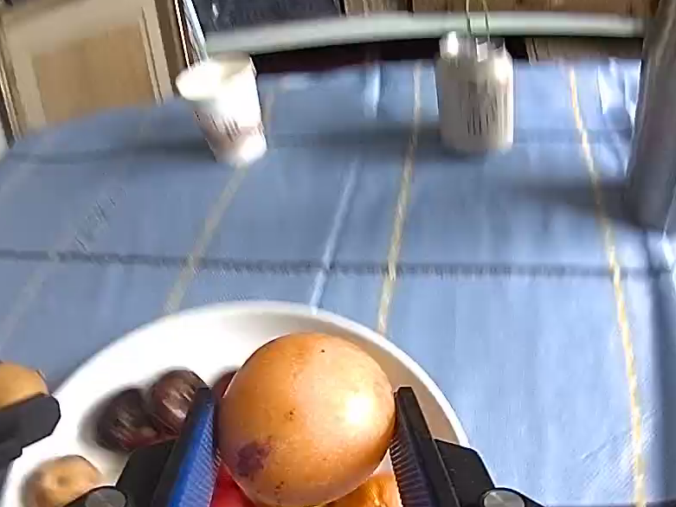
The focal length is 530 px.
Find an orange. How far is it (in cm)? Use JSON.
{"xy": [308, 417], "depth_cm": 10.5}
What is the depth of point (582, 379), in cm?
27.6
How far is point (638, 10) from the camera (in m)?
0.982
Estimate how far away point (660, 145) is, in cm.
29.9
